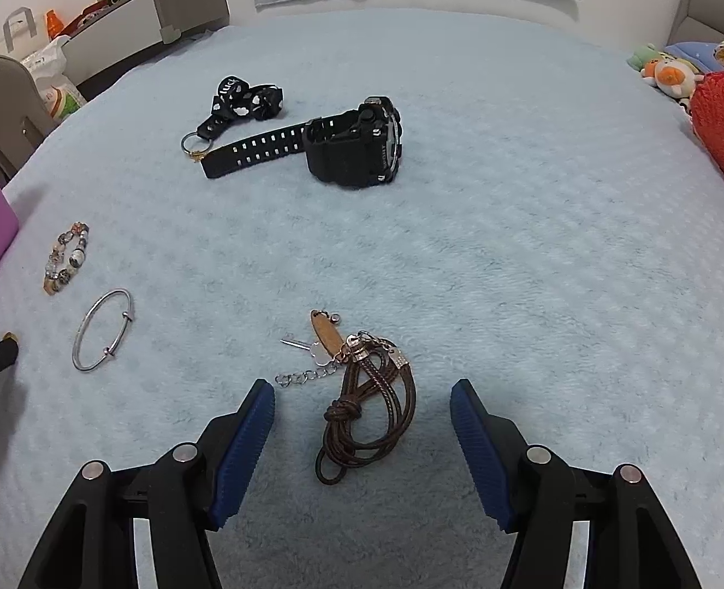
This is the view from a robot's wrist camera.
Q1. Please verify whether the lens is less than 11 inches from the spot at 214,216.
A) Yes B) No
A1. A

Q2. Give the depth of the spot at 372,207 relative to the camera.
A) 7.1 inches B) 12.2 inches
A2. A

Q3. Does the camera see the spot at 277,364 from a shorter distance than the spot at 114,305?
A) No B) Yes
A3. B

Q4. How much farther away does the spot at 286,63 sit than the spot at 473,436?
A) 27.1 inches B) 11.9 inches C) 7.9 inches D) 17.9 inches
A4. B

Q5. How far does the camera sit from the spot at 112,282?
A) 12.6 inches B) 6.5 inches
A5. B

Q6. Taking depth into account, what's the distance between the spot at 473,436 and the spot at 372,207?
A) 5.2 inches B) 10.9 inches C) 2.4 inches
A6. A

